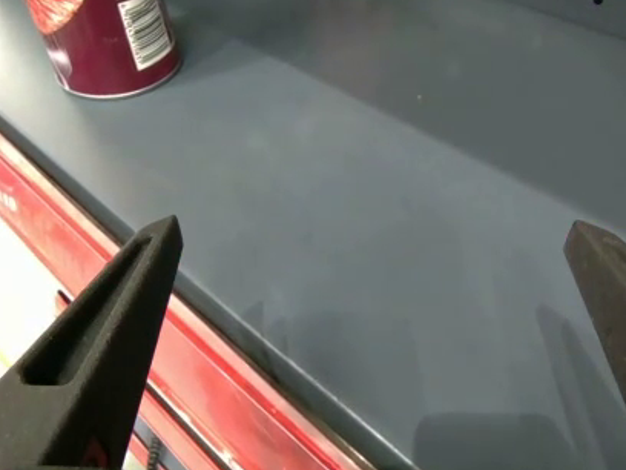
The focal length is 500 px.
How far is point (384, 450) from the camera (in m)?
0.146
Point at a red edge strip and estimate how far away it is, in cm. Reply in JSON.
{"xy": [273, 447], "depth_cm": 16.4}
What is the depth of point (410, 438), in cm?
14.9
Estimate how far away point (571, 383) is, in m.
0.162
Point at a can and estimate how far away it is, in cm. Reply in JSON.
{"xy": [100, 17], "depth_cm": 22.6}
